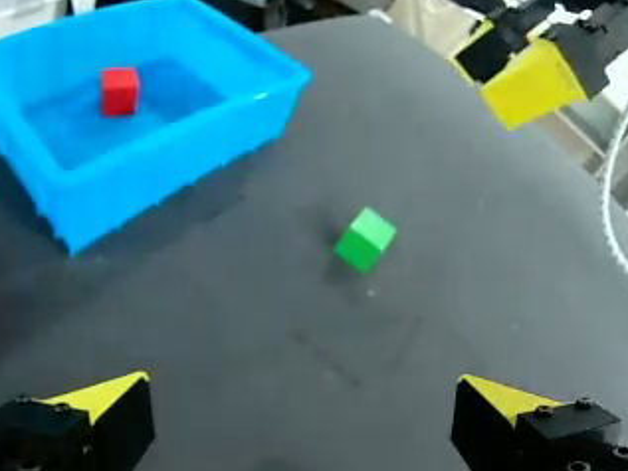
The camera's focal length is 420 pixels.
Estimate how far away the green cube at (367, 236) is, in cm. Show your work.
Real span ≈ 4.3 cm
Edges: (348, 264), (381, 217)
Span in pixels = √((381 − 348)² + (264 − 217)²) = 57 px
Depth = focal length × real span ÷ span in pixels = 420 × 4.3 ÷ 57 = 31.7 cm
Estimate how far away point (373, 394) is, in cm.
24.9
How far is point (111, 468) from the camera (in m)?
0.075
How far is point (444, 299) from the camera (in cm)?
32.4
